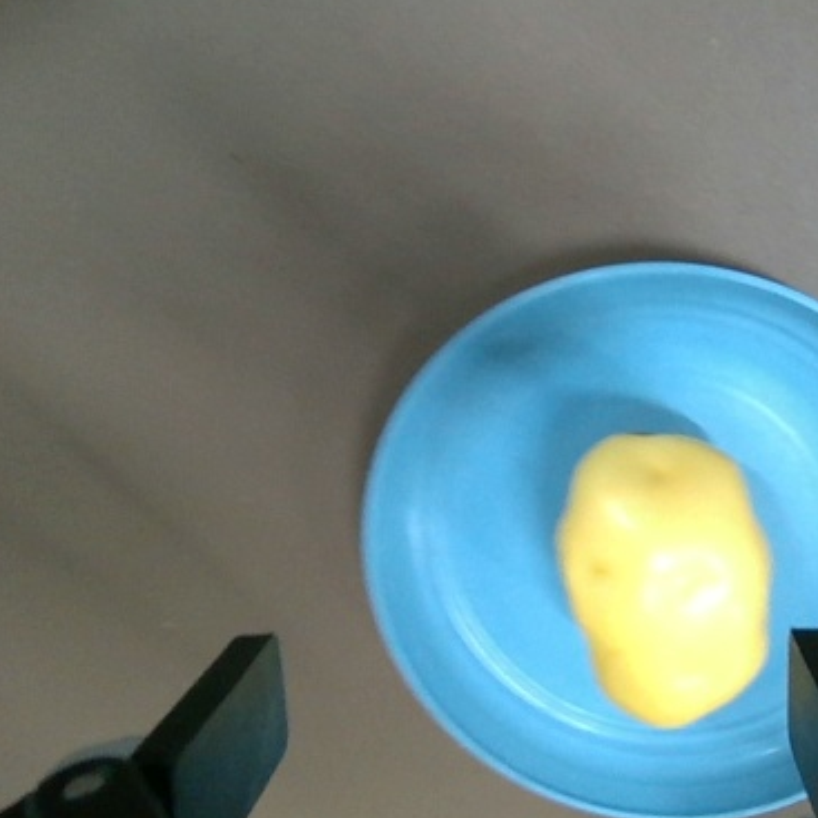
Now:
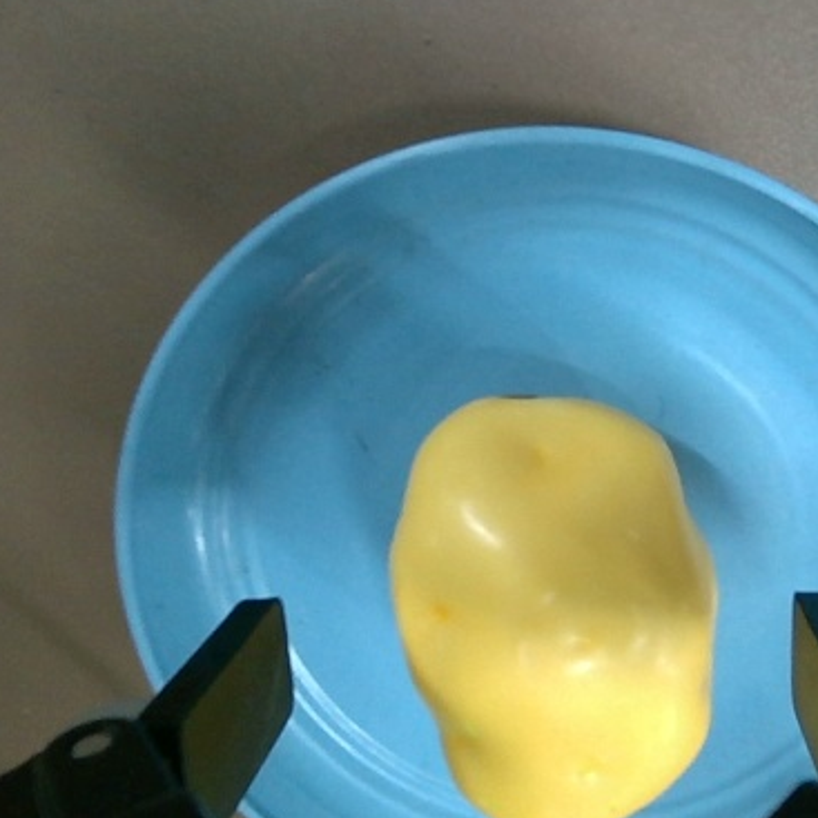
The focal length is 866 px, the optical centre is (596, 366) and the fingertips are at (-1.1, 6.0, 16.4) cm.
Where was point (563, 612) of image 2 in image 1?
[674, 574]
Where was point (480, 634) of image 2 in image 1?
[622, 585]
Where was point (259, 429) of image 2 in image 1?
[458, 457]
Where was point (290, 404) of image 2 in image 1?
[479, 440]
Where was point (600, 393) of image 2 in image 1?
[690, 428]
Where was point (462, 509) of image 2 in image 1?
[611, 505]
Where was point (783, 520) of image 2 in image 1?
[815, 516]
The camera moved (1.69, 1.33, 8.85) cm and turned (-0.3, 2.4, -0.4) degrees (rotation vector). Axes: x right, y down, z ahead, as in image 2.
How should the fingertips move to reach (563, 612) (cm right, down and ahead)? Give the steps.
Match in image 1: (674, 574)
Lens distortion: small
With the camera's turn undone = (674, 574) rotated by (0.3, -2.4, 0.4) degrees = (636, 569)
Shift in x = 636 - 563 = 73 px
Pixels from centre = 636 - 596 = 40 px
Depth = (focal length * move right - pixels from centre * move ahead) / shift = (866 * 1.69 - 40 * 8.85) / 73 = (1463.54 - 354) / 73 = 1109.54 / 73 = 15.2 cm
Right of the camera = (x - centre x) * depth / focal length = (563 - 596) * 15.2 / 866 = -0.6 cm
Down from the camera = (y - centre y) * depth / focal length = (612 - 366) * 15.2 / 866 = 4.3 cm
From the fingertips = (right, down, depth) - fingertips = (-0.6, 4.3, 15.2) - (-1.1, 6.0, 16.4) = (0.5, -1.7, -1.2) cm
Would closing now pinch that exact spot? maybe
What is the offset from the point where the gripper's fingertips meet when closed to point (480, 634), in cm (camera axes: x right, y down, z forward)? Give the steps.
Match in image 1: (622, 585)
Lens distortion: small
With the camera's turn undone = (622, 585) rotated by (0.3, -2.4, 0.4) degrees = (584, 580)
Shift in x = 584 - 480 = 104 px
Pixels from centre = 584 - 596 = -12 px
Depth = (focal length * move right - pixels from centre * move ahead) / shift = (866 * 1.69 - (-12) * 8.85) / 104 = (1463.54 - (-106.2)) / 104 = 1569.74 / 104 = 15.1 cm
Right of the camera = (x - centre x) * depth / focal length = (480 - 596) * 15.1 / 866 = -2.0 cm
Down from the camera = (y - centre y) * depth / focal length = (634 - 366) * 15.1 / 866 = 4.7 cm
From the fingertips = (right, down, depth) - fingertips = (-2.0, 4.7, 15.1) - (-1.1, 6.0, 16.4) = (-0.9, -1.3, -1.3) cm
Would closing now pinch that exact spot? maybe
